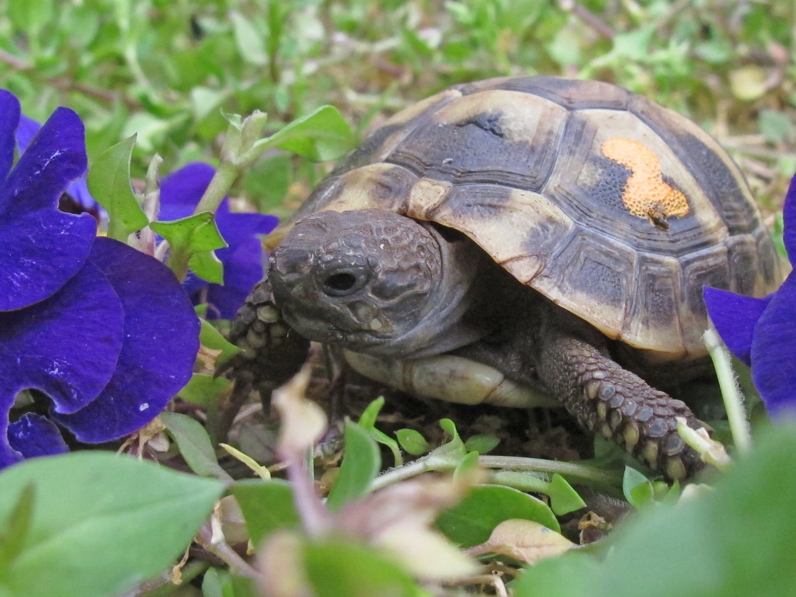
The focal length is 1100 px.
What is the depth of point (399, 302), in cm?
16.6
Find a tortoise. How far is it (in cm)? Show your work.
Position in the image: (522, 254)
Endpoints: (272, 259), (772, 249)
Size in the image = sqrt((772 - 272)^2 + (259 - 249)^2) = 500 px
True size ≈ 8.0 cm
Depth = focal length * true size / size in the image = 1100 * 8.0 / 500 = 17.6 cm
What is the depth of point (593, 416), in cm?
16.3
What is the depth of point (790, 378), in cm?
13.1
